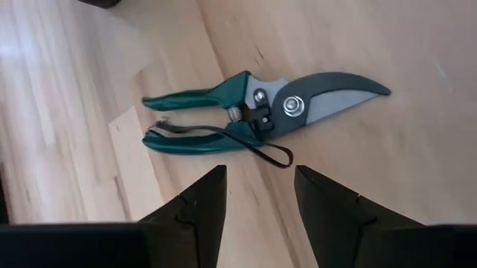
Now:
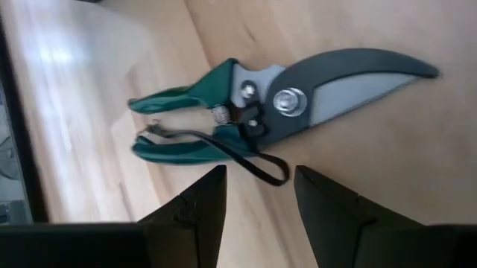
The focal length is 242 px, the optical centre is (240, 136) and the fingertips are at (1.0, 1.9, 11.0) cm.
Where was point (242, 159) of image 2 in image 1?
[252, 147]
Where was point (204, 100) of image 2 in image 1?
[221, 101]
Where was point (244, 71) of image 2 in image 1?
[256, 81]
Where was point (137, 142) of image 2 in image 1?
[147, 135]
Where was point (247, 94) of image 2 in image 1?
[258, 98]
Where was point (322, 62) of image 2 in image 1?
[317, 79]
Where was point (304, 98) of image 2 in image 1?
[303, 104]
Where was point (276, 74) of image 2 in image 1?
[283, 85]
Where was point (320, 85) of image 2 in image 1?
[315, 95]
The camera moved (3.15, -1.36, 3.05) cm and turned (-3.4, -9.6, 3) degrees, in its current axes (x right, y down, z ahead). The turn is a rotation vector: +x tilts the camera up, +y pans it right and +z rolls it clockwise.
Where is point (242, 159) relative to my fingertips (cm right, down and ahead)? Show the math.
Same point in image 1: (252, 147)
Lens distortion: small
With the camera's turn undone = (252, 147) rotated by (3.4, 9.6, -3) degrees = (294, 131)
Shift in x = 294 − 242 = 52 px
Pixels from centre = 294 − 240 = 54 px
Depth = (focal length × move right − pixels from centre × move ahead) / shift = (242 × 3.15 − 54 × 3.05) / 52 = (762.3 − 164.7) / 52 = 597.6 / 52 = 11.5 cm
Right of the camera = (x − centre x) × depth / focal length = (242 − 240) × 11.5 / 242 = 0.1 cm
Down from the camera = (y − centre y) × depth / focal length = (159 − 136) × 11.5 / 242 = 1.1 cm
From the fingertips = (right, down, depth) − fingertips = (0.1, 1.1, 11.5) − (1.0, 1.9, 11.0) = (-0.9, -0.8, 0.5) cm
Between the fingers? maybe
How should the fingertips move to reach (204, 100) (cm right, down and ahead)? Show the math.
Same point in image 1: (221, 101)
Lens distortion: small
With the camera's turn undone = (221, 101) rotated by (3.4, 9.6, -3) degrees = (259, 86)
Shift in x = 259 − 204 = 55 px
Pixels from centre = 259 − 240 = 19 px
Depth = (focal length × move right − pixels from centre × move ahead) / shift = (242 × 3.15 − 19 × 3.05) / 55 = (762.3 − 57.95) / 55 = 704.35 / 55 = 12.8 cm
Right of the camera = (x − centre x) × depth / focal length = (204 − 240) × 12.8 / 242 = -1.9 cm
Down from the camera = (y − centre y) × depth / focal length = (100 − 136) × 12.8 / 242 = -1.9 cm
From the fingertips = (right, down, depth) − fingertips = (-1.9, -1.9, 12.8) − (1.0, 1.9, 11.0) = (-2.9, -3.8, 1.8) cm
Between the fingers? no
